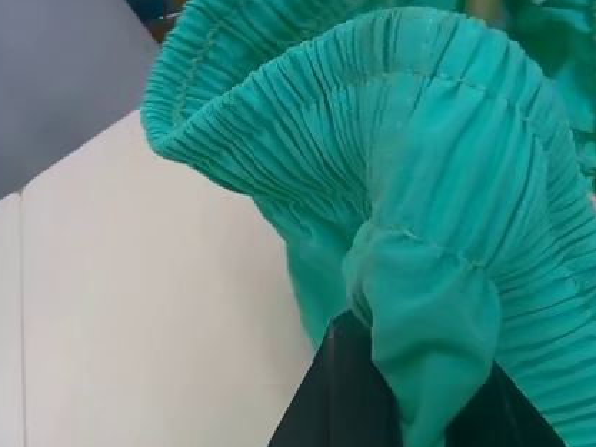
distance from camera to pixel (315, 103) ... 9 centimetres.
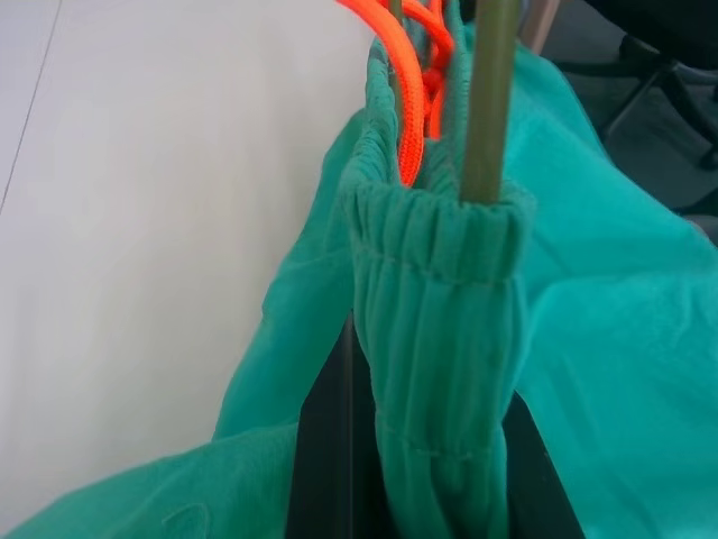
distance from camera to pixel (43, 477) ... 18 centimetres.
